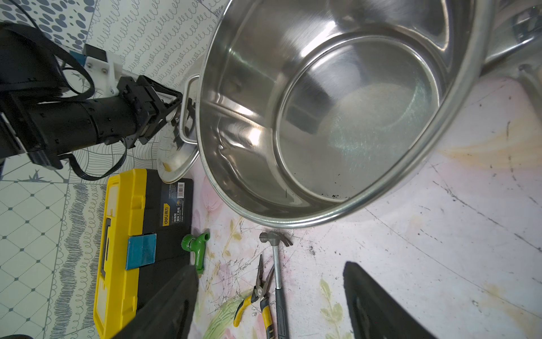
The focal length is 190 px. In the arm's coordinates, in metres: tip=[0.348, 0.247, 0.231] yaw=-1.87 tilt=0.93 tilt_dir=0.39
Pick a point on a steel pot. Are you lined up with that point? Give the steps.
Steel pot: pixel (334, 88)
Where the gripper would land, going straight down: (372, 233)
Error right in the image ≈ -0.035 m
Error up in the image ≈ 0.209 m
Image right, in the arm's axes = (cos(yaw), sin(yaw)) = (cos(-1.87), sin(-1.87)) = (-0.295, -0.956)
Image up, in the arm's axes = (-sin(yaw), cos(yaw)) = (0.956, -0.295)
Move = error right × image right + error up × image up = -0.035 × (-0.295, -0.956) + 0.209 × (0.956, -0.295) = (0.210, -0.028) m
Goal = tip + move = (0.348, 0.247) + (0.210, -0.028) = (0.558, 0.219) m
Length of the move = √(0.210² + (-0.028)²) = 0.212 m
Lined up (within 0.02 m)? 0.212 ≥ 0.02, so no
